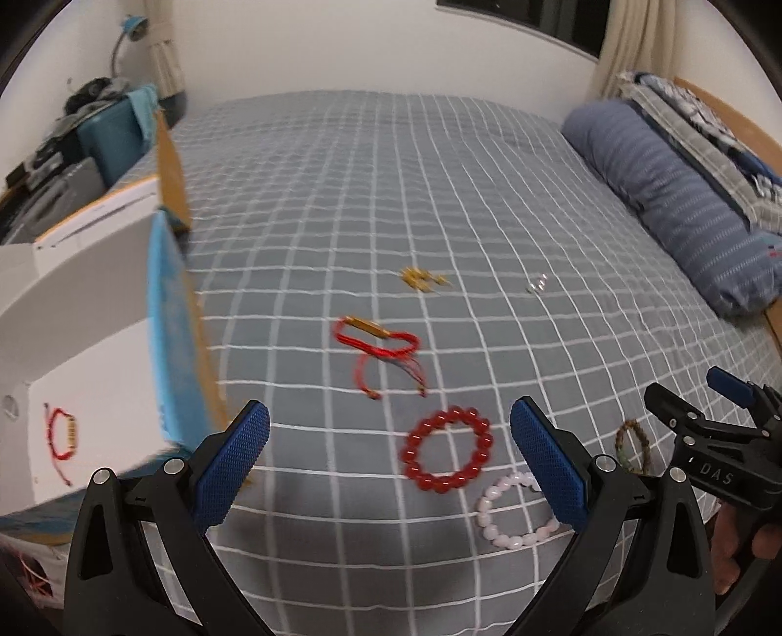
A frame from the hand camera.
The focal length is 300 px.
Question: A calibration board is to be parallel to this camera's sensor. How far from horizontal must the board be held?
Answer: 40°.

